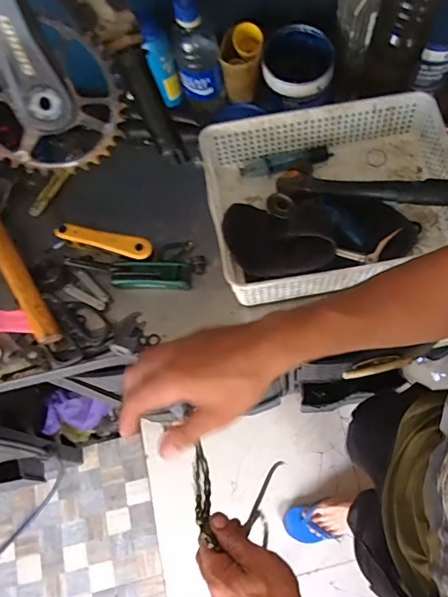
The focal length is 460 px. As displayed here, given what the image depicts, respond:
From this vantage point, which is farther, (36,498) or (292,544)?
(36,498)

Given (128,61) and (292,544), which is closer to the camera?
(128,61)

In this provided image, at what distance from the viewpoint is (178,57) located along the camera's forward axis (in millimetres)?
667

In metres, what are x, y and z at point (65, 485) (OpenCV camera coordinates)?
(-0.442, 0.544, 1.386)

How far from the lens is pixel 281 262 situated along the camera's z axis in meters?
0.59

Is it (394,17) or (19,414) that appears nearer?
(394,17)

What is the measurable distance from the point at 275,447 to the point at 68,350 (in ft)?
2.90

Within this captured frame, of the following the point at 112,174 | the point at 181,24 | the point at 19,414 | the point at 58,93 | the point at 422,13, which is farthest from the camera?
the point at 19,414

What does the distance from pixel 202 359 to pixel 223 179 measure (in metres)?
0.39

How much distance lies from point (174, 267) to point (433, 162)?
0.39 m

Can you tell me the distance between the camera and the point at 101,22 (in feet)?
1.46

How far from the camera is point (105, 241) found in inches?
26.10

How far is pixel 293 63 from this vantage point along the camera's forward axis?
70.1cm

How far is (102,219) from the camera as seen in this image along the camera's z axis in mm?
713

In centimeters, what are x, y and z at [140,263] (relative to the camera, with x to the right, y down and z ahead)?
(-10.6, -4.5, 65.7)

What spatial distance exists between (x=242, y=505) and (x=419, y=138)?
1.06m

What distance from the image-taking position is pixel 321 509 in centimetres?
121.2

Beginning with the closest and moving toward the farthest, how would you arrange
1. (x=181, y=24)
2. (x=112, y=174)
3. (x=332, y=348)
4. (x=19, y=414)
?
(x=332, y=348) < (x=181, y=24) < (x=112, y=174) < (x=19, y=414)

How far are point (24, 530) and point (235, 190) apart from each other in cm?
118.3

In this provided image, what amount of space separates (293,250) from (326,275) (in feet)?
0.23

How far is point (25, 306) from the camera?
630 mm

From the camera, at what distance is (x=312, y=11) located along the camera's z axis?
0.67m

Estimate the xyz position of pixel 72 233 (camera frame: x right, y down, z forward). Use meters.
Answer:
(-0.196, -0.084, 0.671)
